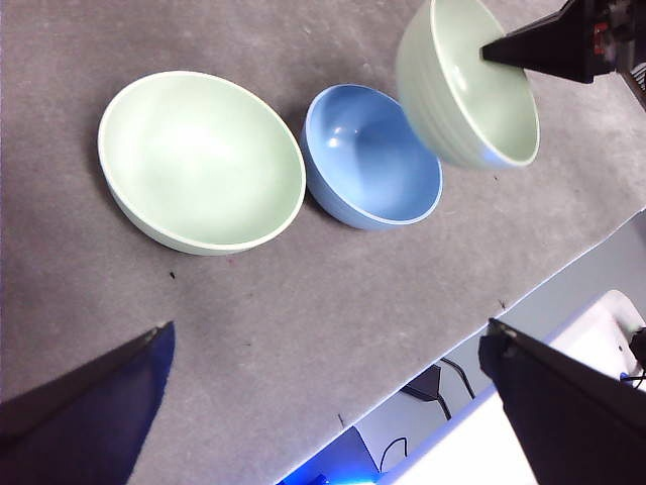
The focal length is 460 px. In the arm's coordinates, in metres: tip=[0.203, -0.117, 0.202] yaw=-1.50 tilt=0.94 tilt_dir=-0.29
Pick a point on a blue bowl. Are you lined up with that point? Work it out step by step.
Blue bowl: pixel (373, 156)
Going straight down, the gripper lands at: (196, 423)
Offset right in the image ≈ 0.132 m
Offset up in the image ≈ 0.244 m
Image right, in the arm's axes = (cos(yaw), sin(yaw)) = (cos(-1.50), sin(-1.50)) = (0.071, -0.997)
Image up, in the arm's axes = (-sin(yaw), cos(yaw)) = (0.997, 0.071)
Move = offset right × image right + offset up × image up = 0.132 × (0.071, -0.997) + 0.244 × (0.997, 0.071) = (0.253, -0.114) m
New position = tip + move = (0.203, -0.117) + (0.253, -0.114) = (0.456, -0.231) m
Length of the move = √(0.253² + (-0.114)²) = 0.277 m
Lined up (within 0.02 m)? 0.277 ≥ 0.02, so no
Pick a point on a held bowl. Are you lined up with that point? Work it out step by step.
Held bowl: pixel (464, 85)
Going straight down, the gripper lands at: (196, 423)
Offset right in the image ≈ 0.170 m
Offset up in the image ≈ 0.267 m
Image right, in the arm's axes = (cos(yaw), sin(yaw)) = (cos(-1.50), sin(-1.50)) = (0.071, -0.997)
Image up, in the arm's axes = (-sin(yaw), cos(yaw)) = (0.997, 0.071)
Move = offset right × image right + offset up × image up = 0.170 × (0.071, -0.997) + 0.267 × (0.997, 0.071) = (0.278, -0.151) m
New position = tip + move = (0.203, -0.117) + (0.278, -0.151) = (0.481, -0.268) m
Length of the move = √(0.278² + (-0.151)²) = 0.316 m
Lined up (within 0.02 m)? 0.316 ≥ 0.02, so no
